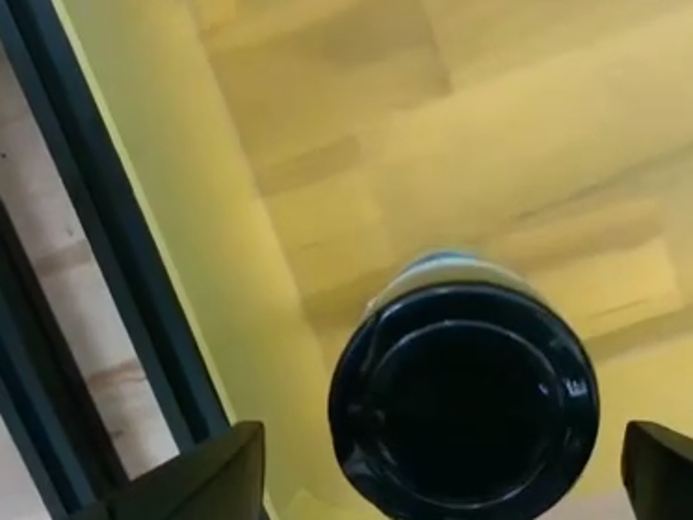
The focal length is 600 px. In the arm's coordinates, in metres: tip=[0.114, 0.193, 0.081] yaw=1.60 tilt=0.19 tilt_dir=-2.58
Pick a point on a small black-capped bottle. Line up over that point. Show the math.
Small black-capped bottle: at (465, 403)
Spot straight below the gripper: (449, 445)
Gap right in the image ≈ 0.002 m
Gap up in the image ≈ 0.012 m
Image right, in the arm's axes = (cos(yaw), sin(yaw)) = (cos(1.60), sin(1.60)) = (-0.029, 1.000)
Image up, in the arm's axes = (-sin(yaw), cos(yaw)) = (-1.000, -0.029)
Move = gap right × image right + gap up × image up = 0.002 × (-0.029, 1.000) + 0.012 × (-1.000, -0.029) = (-0.012, 0.002) m
New position = tip + move = (0.114, 0.193) + (-0.012, 0.002) = (0.102, 0.195) m
Length of the move = √((-0.012)² + 0.002²) = 0.012 m
Lined up to begin with (within 0.02 m)? 0.012 < 0.02, so yes
